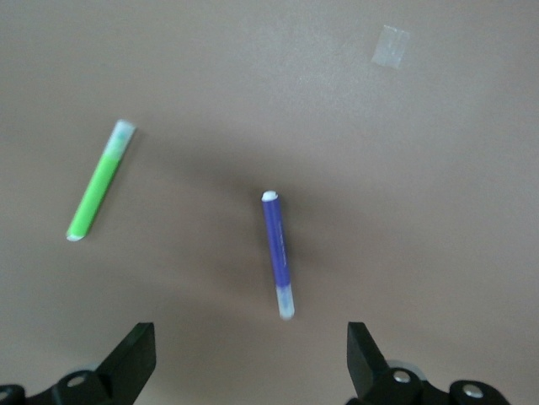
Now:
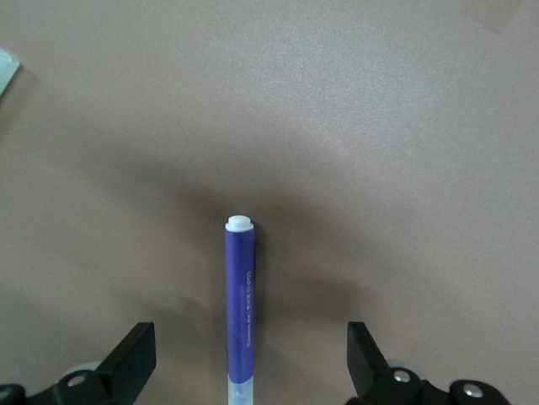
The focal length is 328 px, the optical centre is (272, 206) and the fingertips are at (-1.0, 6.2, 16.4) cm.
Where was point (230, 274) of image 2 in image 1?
[269, 228]
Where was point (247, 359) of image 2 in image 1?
[285, 273]
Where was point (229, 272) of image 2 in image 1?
[268, 227]
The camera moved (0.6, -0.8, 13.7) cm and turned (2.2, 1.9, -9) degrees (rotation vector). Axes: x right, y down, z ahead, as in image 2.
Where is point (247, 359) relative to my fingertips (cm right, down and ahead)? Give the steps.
Same point in image 1: (285, 273)
Lens distortion: small
Without the rotation = (285, 273) rotated by (-2.2, -1.9, 9) degrees = (263, 287)
Parallax in y = 287 - 359 = -72 px
Pixels from centre = 287 - 206 = 81 px
Depth = (focal length · move down - pixels from centre · move ahead) / parallax = (328 · (-0.8) - 81 · 13.7) / (-72) = (-262.4 - 1109.7) / (-72) = -1372.1 / (-72) = 19.1 cm
Right of the camera = (x - centre x) · depth / focal length = (247 - 272) · 19.1 / 328 = -1.5 cm
Down from the camera = (y - centre y) · depth / focal length = (359 - 206) · 19.1 / 328 = 8.9 cm
Offset = (right, down, depth) - fingertips = (-1.5, 8.9, 19.1) - (-1.0, 6.2, 16.4) = (-0.5, 2.7, 2.7) cm
Is that point where the fingertips would close? no
